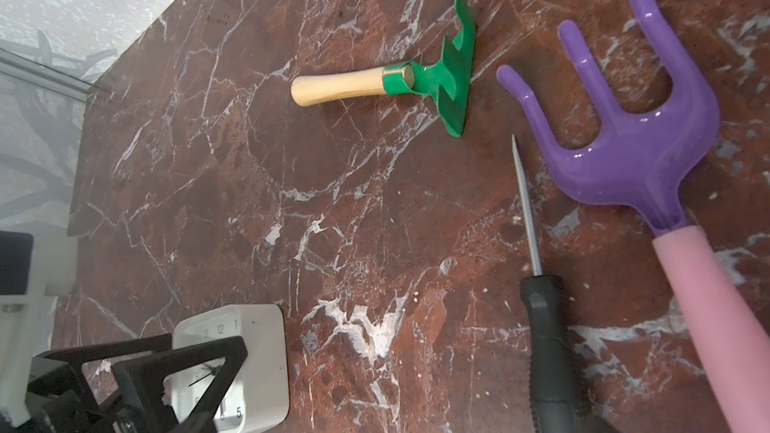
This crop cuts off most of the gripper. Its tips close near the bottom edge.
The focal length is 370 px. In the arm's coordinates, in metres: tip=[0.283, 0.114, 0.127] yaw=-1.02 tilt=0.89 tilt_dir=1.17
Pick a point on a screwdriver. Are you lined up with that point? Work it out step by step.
Screwdriver: pixel (560, 403)
Where the gripper would land if lowered straight down: (531, 370)
Error right in the image ≈ 0.018 m
Error up in the image ≈ -0.009 m
Image right, in the arm's axes = (cos(yaw), sin(yaw)) = (cos(-1.02), sin(-1.02)) = (0.523, -0.852)
Image up, in the arm's axes = (-sin(yaw), cos(yaw)) = (0.852, 0.523)
Move = error right × image right + error up × image up = 0.018 × (0.523, -0.852) + (-0.009) × (0.852, 0.523) = (0.002, -0.020) m
Target = tip + move = (0.283, 0.114) + (0.002, -0.020) = (0.285, 0.094) m
Length of the move = √(0.002² + (-0.020)²) = 0.02010 m
Lined up (within 0.02 m)? 0.02010 ≥ 0.02, so no
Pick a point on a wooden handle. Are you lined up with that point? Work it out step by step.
Wooden handle: pixel (334, 86)
Where the gripper would land if lowered straight down: (531, 370)
Error right in the image ≈ -0.124 m
Error up in the image ≈ 0.179 m
Image right, in the arm's axes = (cos(yaw), sin(yaw)) = (cos(-1.02), sin(-1.02)) = (0.523, -0.852)
Image up, in the arm's axes = (-sin(yaw), cos(yaw)) = (0.852, 0.523)
Move = error right × image right + error up × image up = -0.124 × (0.523, -0.852) + 0.179 × (0.852, 0.523) = (0.088, 0.199) m
Target = tip + move = (0.283, 0.114) + (0.088, 0.199) = (0.371, 0.313) m
Length of the move = √(0.088² + 0.199²) = 0.218 m
Lined up (within 0.02 m)? 0.218 ≥ 0.02, so no
